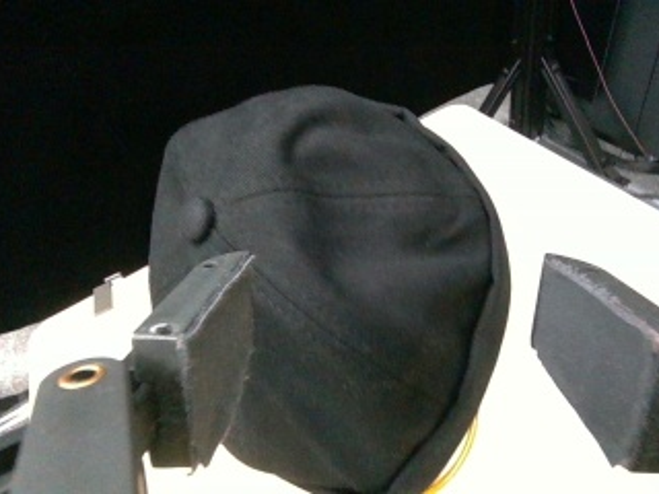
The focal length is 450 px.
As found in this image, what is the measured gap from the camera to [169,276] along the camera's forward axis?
177 mm

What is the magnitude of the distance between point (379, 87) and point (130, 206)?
0.719 m

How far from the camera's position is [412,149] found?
0.187m

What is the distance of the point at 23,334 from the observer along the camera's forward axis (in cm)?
134.3

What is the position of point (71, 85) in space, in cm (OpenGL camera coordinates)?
(-51.2, 32.1, -90.4)

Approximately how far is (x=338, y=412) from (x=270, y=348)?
33 millimetres

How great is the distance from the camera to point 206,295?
0.080m

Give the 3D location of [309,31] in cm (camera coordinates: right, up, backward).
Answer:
(-4.4, 50.1, -104.1)

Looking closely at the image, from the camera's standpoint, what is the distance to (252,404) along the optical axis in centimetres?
16.7

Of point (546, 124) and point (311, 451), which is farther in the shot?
point (546, 124)

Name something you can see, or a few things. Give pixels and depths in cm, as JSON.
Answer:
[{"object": "cap", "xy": [347, 309], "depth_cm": 14.9}]

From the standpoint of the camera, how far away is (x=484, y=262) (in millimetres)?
178

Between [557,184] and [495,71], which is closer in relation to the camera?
[557,184]

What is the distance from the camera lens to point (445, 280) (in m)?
0.169

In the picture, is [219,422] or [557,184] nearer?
[219,422]

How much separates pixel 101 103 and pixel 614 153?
4.535 ft

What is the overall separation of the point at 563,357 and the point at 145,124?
3.514 feet

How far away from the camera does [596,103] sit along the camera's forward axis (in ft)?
4.154
